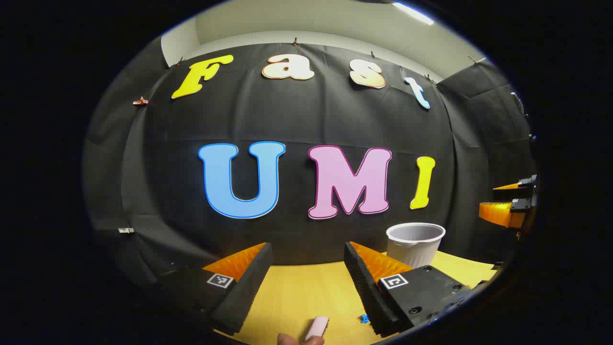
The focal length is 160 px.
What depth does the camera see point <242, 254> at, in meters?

0.102 meters

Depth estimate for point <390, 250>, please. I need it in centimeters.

37.2 centimeters

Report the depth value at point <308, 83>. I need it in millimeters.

493 millimeters

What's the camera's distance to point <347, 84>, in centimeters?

51.3 centimeters

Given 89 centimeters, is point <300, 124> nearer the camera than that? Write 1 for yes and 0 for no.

1

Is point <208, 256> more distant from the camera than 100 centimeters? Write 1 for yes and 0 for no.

0

